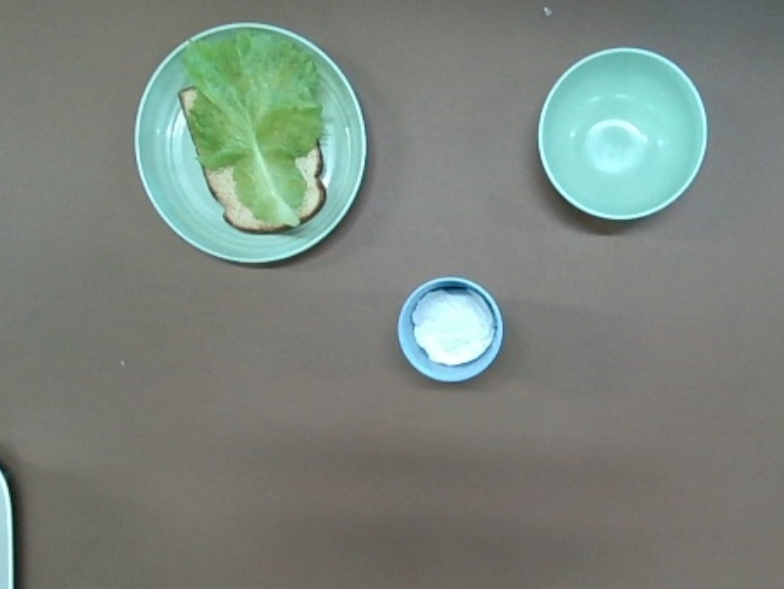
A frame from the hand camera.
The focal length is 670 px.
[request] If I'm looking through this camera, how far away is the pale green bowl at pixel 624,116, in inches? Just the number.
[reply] 22.5
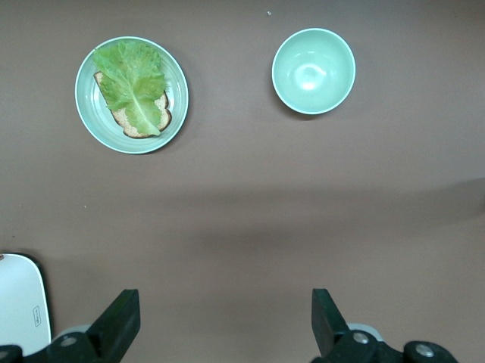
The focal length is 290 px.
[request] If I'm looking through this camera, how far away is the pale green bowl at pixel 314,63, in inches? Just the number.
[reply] 20.0
